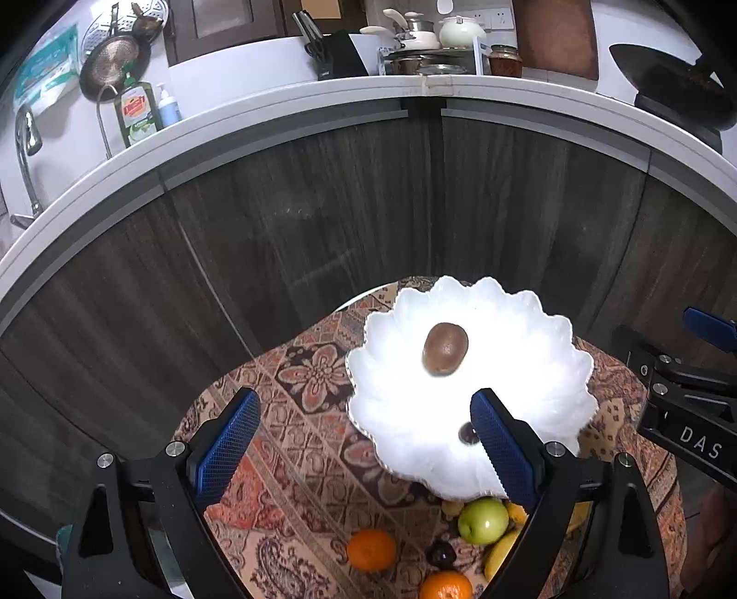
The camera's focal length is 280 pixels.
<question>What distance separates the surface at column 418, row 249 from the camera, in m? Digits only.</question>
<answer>0.606</answer>
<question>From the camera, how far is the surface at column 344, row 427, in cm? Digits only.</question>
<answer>31.3</answer>
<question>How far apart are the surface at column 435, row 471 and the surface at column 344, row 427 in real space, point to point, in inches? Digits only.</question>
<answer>4.7</answer>
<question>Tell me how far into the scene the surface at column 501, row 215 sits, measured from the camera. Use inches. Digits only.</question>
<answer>16.4</answer>
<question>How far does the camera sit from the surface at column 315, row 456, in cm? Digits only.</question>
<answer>28.9</answer>
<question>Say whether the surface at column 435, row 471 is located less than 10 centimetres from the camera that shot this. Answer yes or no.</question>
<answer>no</answer>
